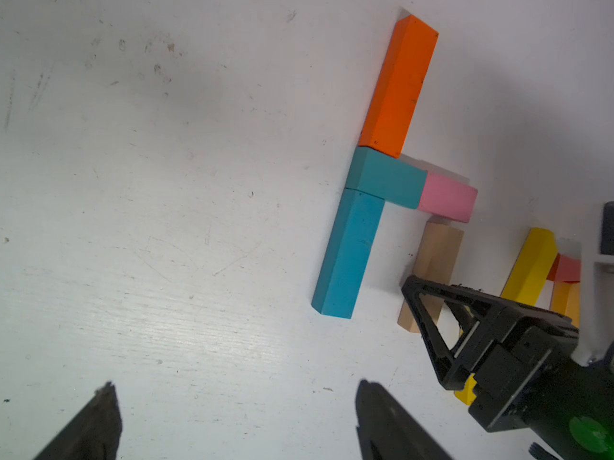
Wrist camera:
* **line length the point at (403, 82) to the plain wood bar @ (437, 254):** 13.2 centimetres
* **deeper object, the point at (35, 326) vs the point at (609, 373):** The point at (609, 373)
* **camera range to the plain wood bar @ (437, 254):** 29.2 centimetres
